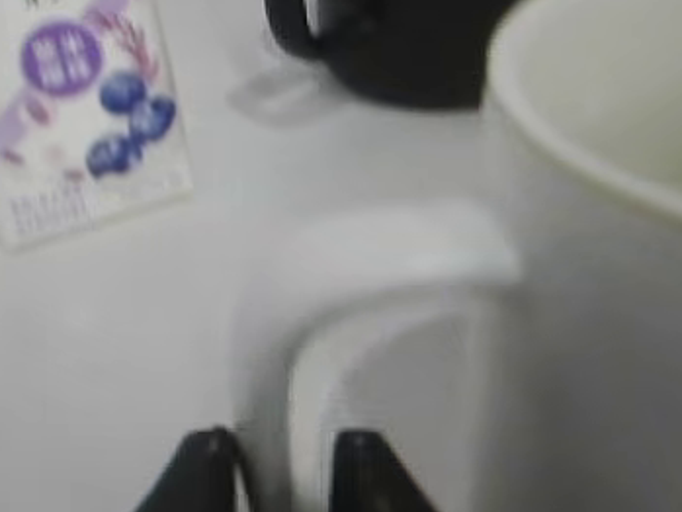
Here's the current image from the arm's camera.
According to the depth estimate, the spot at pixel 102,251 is 235 mm from the camera.
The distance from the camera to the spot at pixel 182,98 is 308 mm.
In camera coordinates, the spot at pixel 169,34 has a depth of 359 mm.
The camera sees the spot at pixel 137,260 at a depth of 230 mm.
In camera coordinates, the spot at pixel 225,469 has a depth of 105 mm.
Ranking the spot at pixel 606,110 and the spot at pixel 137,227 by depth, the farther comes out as the spot at pixel 137,227.
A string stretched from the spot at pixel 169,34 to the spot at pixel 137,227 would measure 140 mm.
